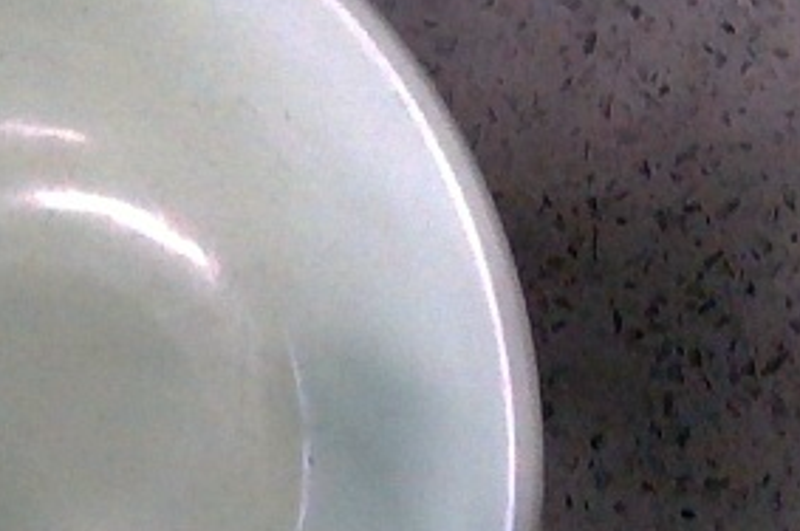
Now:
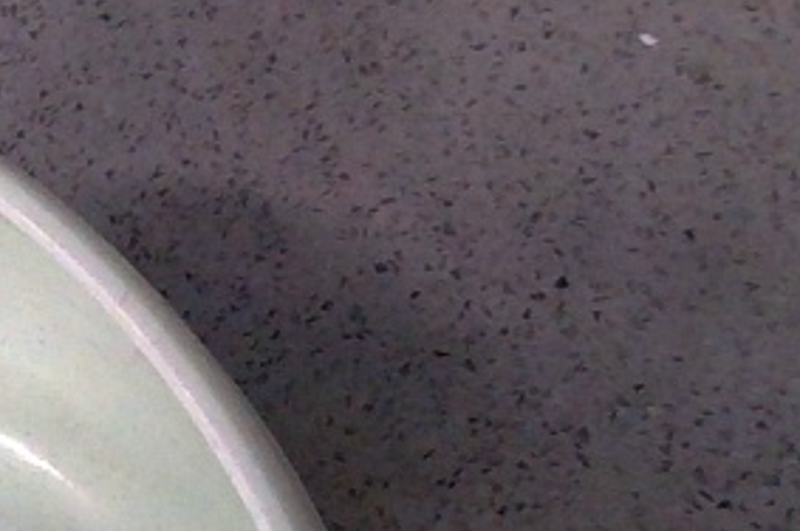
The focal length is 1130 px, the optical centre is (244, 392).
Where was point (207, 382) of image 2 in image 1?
moved
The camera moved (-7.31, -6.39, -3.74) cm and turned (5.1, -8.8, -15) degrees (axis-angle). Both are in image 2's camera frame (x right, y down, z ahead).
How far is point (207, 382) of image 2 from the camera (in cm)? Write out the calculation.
In image 1: it moved, so can't triangulate
Depth by eye ≈ 7.8 cm
